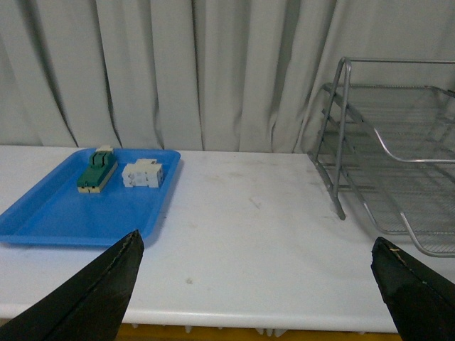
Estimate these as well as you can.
<question>Which is closest to the camera between the rack at (387, 153) and the green-and-cream switch at (95, 172)?</question>
<answer>The rack.</answer>
